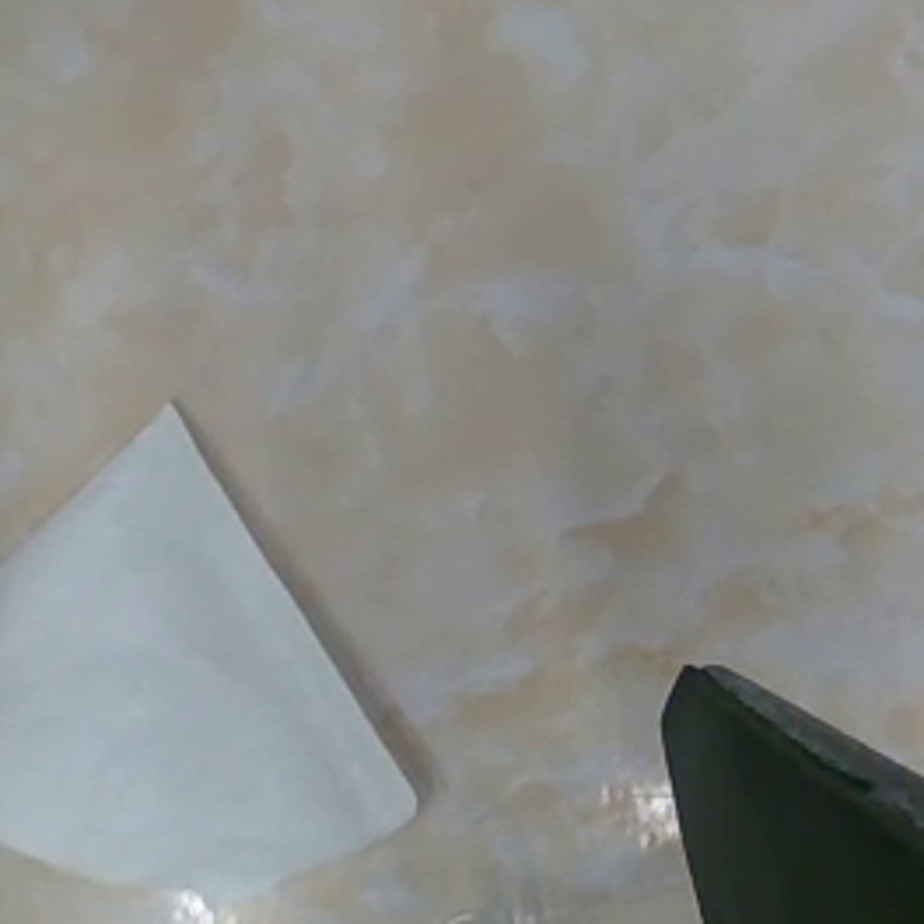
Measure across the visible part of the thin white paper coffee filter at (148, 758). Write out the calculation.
Physical size ≈ 10.4 cm
Edge pixels: (20, 552), (237, 899)
Size in the image = √((237 − 20)² + (899 − 552)²) = 409 px
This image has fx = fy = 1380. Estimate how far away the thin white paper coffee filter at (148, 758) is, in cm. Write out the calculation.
Distance from the camera = focal length × physical size / size in the image = 1380 × 10.4 / 409 = 35.1 cm
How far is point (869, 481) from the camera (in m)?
0.268
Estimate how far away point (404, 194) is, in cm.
31.5
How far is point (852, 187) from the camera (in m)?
0.272
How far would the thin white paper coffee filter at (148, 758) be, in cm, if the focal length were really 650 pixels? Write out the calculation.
Distance from the camera = focal length × physical size / size in the image = 650 × 10.4 / 409 = 16.5 cm
